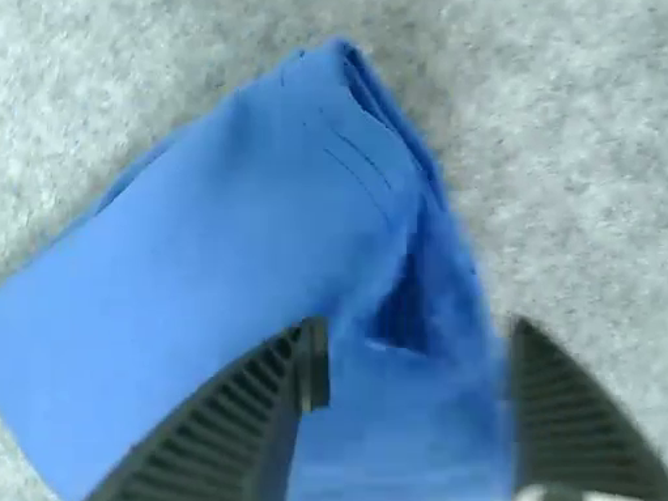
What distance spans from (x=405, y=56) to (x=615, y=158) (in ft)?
0.260

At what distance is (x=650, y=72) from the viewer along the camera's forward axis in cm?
19.1

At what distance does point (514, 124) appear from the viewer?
0.647ft

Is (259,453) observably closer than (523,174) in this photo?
Yes

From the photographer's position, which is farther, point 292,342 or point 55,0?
point 55,0

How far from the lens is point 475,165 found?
20.1 cm

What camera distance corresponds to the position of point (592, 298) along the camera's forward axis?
8.10 inches

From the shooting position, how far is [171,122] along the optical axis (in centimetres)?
20.6

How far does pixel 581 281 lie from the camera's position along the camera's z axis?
20.5 cm

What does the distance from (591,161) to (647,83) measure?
3.1 cm

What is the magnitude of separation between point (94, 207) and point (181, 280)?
5.1cm

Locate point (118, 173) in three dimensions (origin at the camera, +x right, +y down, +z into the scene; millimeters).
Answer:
(-75, -27, 211)

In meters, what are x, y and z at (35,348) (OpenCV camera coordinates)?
(-0.100, 0.033, 0.205)

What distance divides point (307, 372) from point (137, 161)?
120 mm

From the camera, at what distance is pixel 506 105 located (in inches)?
7.73

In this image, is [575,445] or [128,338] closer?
[575,445]

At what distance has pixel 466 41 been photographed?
194 millimetres

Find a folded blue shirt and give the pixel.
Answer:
[235,259]
